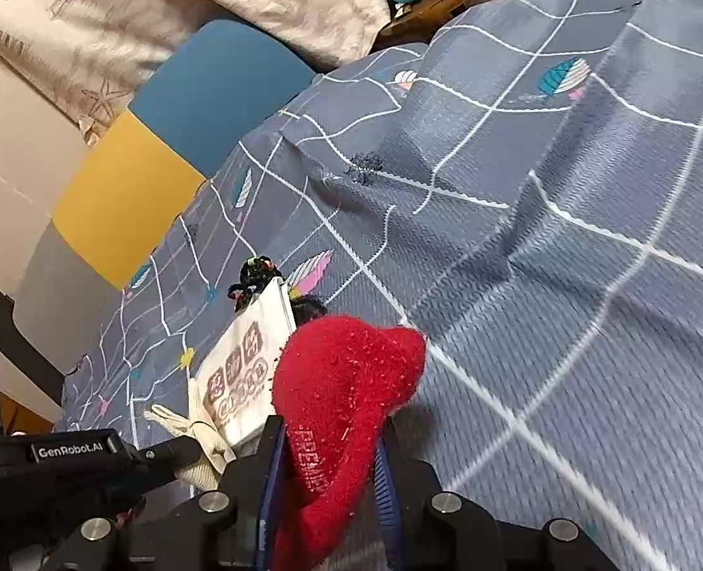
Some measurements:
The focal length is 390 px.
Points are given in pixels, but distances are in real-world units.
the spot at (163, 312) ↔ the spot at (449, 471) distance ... 60.8 centimeters
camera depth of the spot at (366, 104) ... 46.0 centimeters
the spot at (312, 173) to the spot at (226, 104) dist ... 59.8 centimeters
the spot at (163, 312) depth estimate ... 62.9 centimeters
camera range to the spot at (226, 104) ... 84.2 centimeters
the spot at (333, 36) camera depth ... 84.6 centimeters
